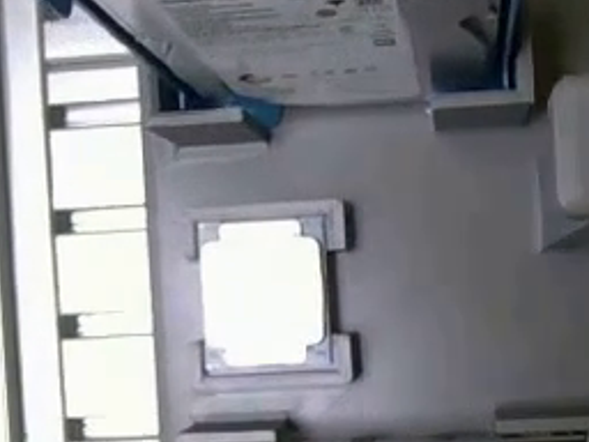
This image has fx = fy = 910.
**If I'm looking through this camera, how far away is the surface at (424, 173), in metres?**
0.325

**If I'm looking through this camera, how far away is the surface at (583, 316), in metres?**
0.310

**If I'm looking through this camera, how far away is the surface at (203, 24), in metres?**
0.243

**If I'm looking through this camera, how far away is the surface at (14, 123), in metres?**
0.365

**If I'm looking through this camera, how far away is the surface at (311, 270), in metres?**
0.316

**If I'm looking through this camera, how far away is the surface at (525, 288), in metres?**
0.314

